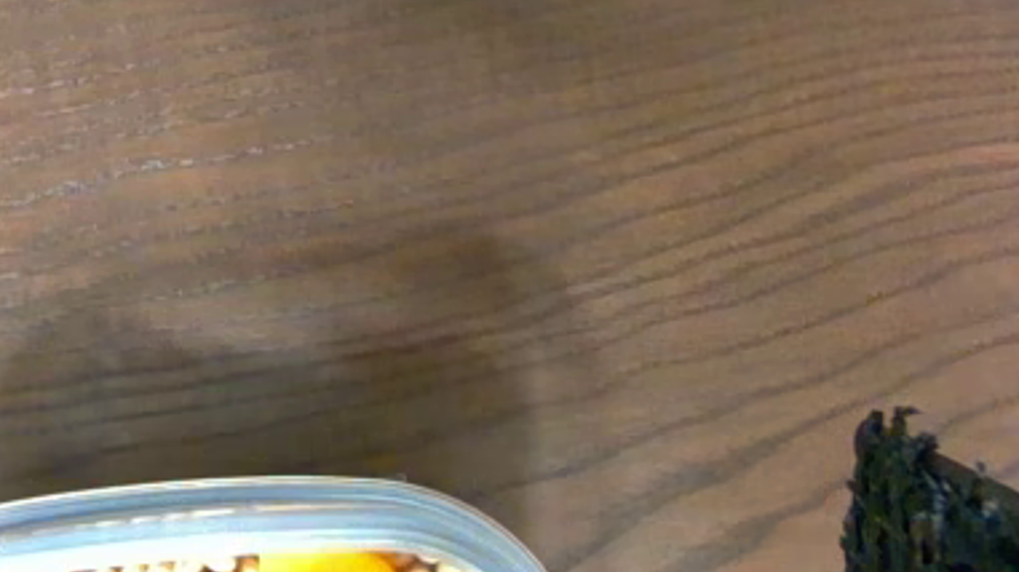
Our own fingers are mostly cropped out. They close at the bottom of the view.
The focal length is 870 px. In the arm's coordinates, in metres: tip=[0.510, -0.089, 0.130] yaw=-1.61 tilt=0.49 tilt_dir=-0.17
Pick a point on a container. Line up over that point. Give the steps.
Container: pixel (263, 514)
Spot straight below the gripper: (354, 388)
Gap right in the image ≈ -0.018 m
Gap up in the image ≈ -0.015 m
Image right, in the arm's axes = (cos(yaw), sin(yaw)) = (cos(-1.61), sin(-1.61)) = (-0.039, -0.999)
Image up, in the arm's axes = (-sin(yaw), cos(yaw)) = (0.999, -0.039)
Move = gap right × image right + gap up × image up = -0.018 × (-0.039, -0.999) + (-0.015) × (0.999, -0.039) = (-0.014, 0.019) m
New position = tip + move = (0.510, -0.089) + (-0.014, 0.019) = (0.496, -0.070) m
Distance to move = √((-0.014)² + 0.019²) = 0.024 m
Lined up before moving (within 0.02 m)? 0.024 ≥ 0.02, so no
